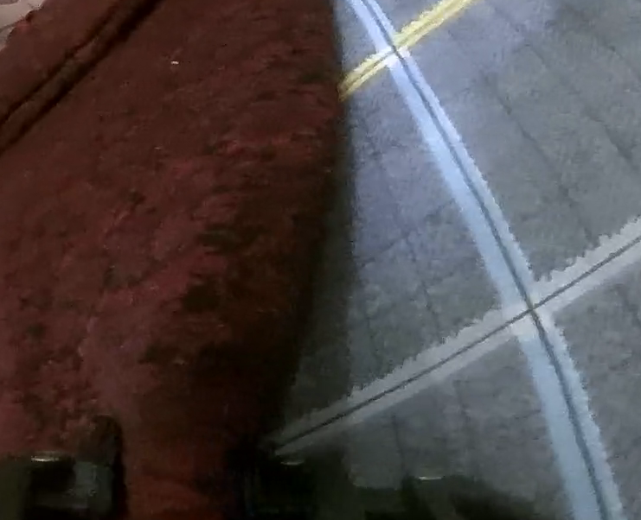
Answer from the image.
Which is the more distant of point (634, 331) and the point near (606, 135)?
Answer: point near (606, 135)
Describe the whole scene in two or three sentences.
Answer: A dark red, fuzzy-looking piece of fabric fills the left side of the view. To its right is a grey surface crossed by pale blue, whitish and yellow stripes. Dark parts of the gripper show along the bottom edge.
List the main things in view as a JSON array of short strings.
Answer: ["dark red fabric", "grey surface with crossing stripes", "dark gripper parts"]
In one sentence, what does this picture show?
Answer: It shows a close-up of dark red, textured fabric lying on a grey surface patterned with crossing stripes, with dark gripper parts at the bottom.
